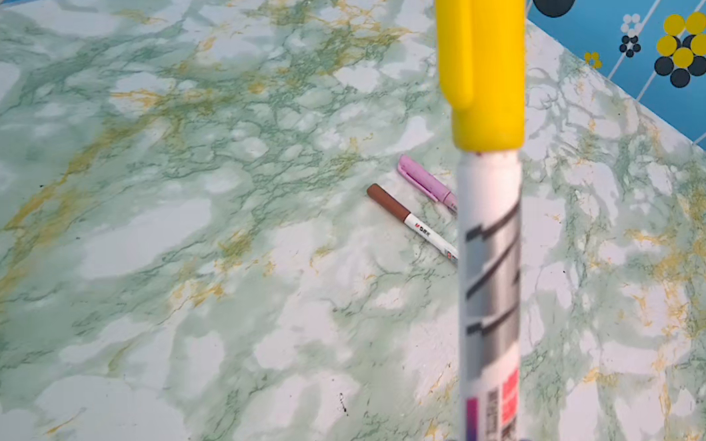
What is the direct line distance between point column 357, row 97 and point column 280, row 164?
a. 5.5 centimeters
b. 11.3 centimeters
b
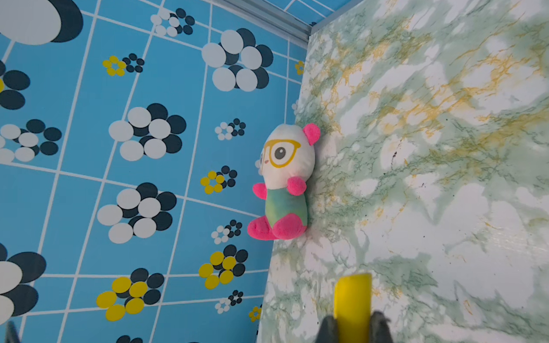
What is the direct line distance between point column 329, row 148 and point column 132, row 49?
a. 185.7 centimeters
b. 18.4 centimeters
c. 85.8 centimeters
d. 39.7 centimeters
d
